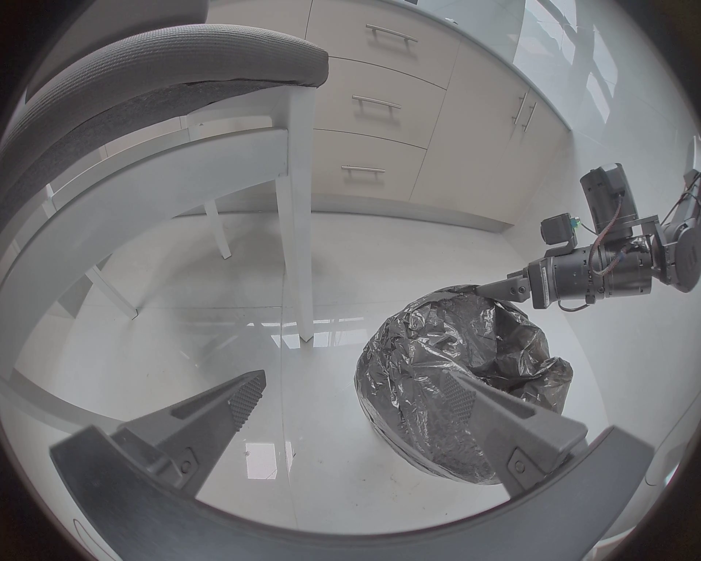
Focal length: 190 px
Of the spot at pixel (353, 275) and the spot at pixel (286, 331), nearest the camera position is the spot at pixel (286, 331).
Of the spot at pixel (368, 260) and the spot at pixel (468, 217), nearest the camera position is the spot at pixel (368, 260).
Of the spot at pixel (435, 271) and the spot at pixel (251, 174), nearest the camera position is the spot at pixel (251, 174).
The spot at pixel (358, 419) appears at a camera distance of 12.5 inches.
